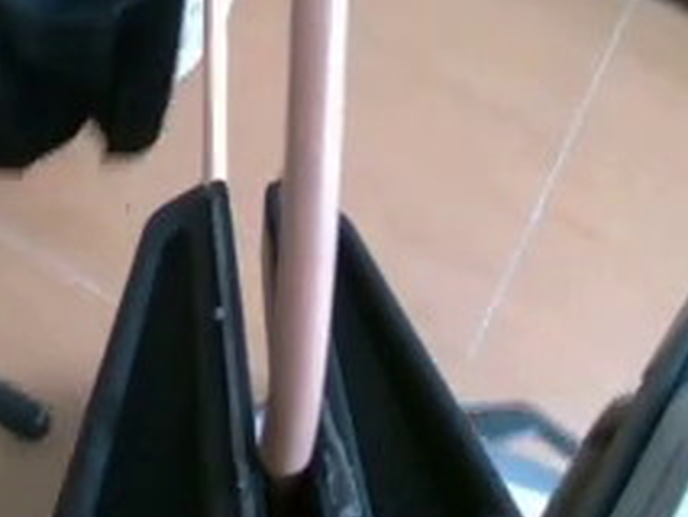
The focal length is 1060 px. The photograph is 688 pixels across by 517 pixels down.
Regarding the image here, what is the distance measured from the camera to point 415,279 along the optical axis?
1.37 m

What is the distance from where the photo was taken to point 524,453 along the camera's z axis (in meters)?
1.08

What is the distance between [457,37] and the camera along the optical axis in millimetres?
1537

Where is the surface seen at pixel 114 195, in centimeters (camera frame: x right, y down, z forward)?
(-30.4, -8.4, 135.5)

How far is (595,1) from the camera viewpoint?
1616 mm

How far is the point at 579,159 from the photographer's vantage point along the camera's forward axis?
150.2 cm

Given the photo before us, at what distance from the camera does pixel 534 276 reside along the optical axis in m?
1.42

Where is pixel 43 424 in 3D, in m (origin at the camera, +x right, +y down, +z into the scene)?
(-0.349, 0.193, 1.177)

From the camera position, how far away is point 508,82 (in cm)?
152.6

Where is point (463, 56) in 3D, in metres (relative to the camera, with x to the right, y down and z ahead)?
(0.160, -0.285, 1.527)

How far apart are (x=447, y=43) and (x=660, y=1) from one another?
1.131 ft

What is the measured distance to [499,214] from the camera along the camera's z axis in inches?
56.75

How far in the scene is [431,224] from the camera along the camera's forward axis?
1.41m
